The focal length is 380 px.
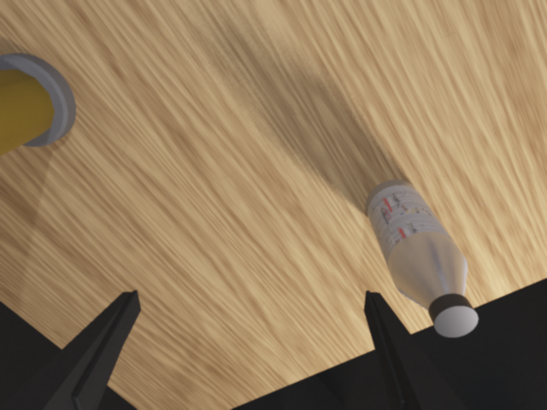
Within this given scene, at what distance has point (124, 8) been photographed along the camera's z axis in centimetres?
34.7

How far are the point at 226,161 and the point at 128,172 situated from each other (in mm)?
112

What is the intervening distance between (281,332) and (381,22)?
0.400m

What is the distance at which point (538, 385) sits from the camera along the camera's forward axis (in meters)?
1.549

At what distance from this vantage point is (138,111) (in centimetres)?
39.0

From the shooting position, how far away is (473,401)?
1608mm

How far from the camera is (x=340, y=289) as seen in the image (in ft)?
1.604

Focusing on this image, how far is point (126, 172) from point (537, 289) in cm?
145.2

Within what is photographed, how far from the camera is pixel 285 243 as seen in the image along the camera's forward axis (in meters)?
0.459

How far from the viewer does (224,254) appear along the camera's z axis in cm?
46.9

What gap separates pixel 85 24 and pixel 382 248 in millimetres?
348

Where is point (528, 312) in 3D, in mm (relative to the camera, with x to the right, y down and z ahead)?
(925, 389, 1372)

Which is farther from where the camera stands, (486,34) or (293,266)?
(293,266)

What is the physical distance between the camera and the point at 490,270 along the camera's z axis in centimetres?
46.8

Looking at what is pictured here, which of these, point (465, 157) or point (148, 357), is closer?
point (465, 157)

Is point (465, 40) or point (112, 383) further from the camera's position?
point (112, 383)

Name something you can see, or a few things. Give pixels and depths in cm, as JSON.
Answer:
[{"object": "bottle", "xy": [421, 256], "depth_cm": 30.0}]

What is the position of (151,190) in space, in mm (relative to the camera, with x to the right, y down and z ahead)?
(-139, -17, 432)
